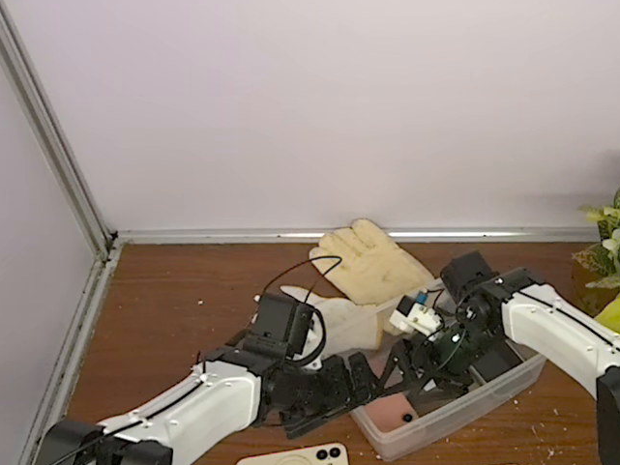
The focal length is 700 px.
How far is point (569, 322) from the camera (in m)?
0.742
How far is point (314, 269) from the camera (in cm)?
119.4
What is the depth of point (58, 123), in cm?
109.0
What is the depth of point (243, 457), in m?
0.963
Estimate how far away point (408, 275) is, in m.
1.172
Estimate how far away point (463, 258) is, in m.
0.917
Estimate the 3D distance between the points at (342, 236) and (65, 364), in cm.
50.1
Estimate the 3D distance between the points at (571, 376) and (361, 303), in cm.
46.5
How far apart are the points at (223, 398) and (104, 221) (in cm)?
76.9
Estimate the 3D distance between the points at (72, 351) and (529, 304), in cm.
77.9
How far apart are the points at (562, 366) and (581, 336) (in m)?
0.051
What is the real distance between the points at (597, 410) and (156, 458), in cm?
40.5
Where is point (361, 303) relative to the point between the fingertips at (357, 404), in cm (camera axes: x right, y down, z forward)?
-0.3, -13.6, 18.4
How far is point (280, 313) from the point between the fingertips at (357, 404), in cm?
23.0
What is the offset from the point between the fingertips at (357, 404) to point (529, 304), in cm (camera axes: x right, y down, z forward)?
19.9, -13.7, -17.1
